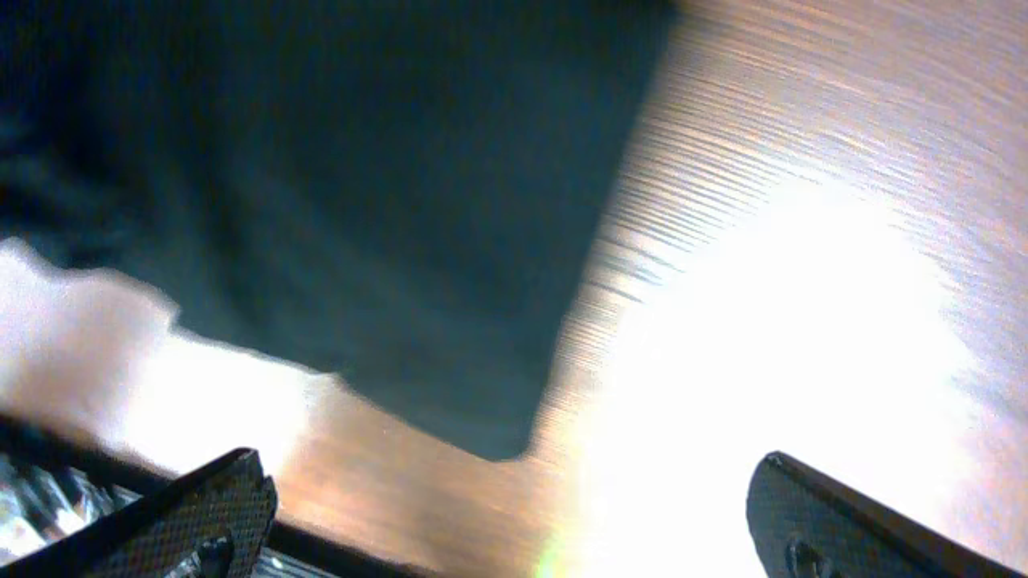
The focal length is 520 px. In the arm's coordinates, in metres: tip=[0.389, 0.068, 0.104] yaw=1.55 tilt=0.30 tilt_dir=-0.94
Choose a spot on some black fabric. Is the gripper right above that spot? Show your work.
Black fabric: at (330, 161)
Spot straight below the gripper: (586, 212)
Gap right in the picture ≈ -0.092 m
Gap up in the picture ≈ 0.013 m
Picture right, in the arm's axes = (cos(yaw), sin(yaw)) = (cos(1.55), sin(1.55)) = (0.021, 1.000)
Picture up, in the arm's axes = (-sin(yaw), cos(yaw)) = (-1.000, 0.021)
Move = gap right × picture right + gap up × picture up = -0.092 × (0.021, 1.000) + 0.013 × (-1.000, 0.021) = (-0.015, -0.092) m
New position = tip + move = (0.389, 0.068) + (-0.015, -0.092) = (0.374, -0.024) m
Length of the move = √((-0.015)² + (-0.092)²) = 0.093 m
Lined up (within 0.02 m)? 0.093 ≥ 0.02, so no
